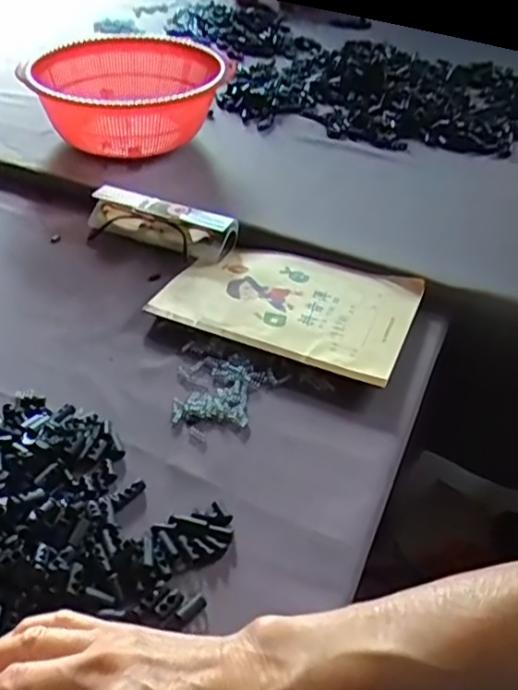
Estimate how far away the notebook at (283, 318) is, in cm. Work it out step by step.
Endpoints: (175, 275), (404, 343)
Real size ≈ 20.7 cm
Apparent size = √((404 − 175)² + (343 − 275)²) = 239 px
Focal length ≈ 640 px
Depth = focal length × real size ÷ apparent size = 640 × 20.7 ÷ 239 = 55.4 cm
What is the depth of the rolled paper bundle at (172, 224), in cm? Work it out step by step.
Endpoints: (93, 208), (236, 241)
Real size ≈ 14.7 cm
Apparent size = √((236 − 93)² + (241 − 208)²) = 147 px
Depth = focal length × real size ÷ apparent size = 640 × 14.7 ÷ 147 = 64.0 cm
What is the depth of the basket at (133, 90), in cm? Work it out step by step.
Endpoints: (15, 75), (225, 75)
Real size ≈ 24.8 cm
Apparent size = 225 − 15 = 210 px
Depth = focal length × real size ÷ apparent size = 640 × 24.8 ÷ 210 = 75.6 cm
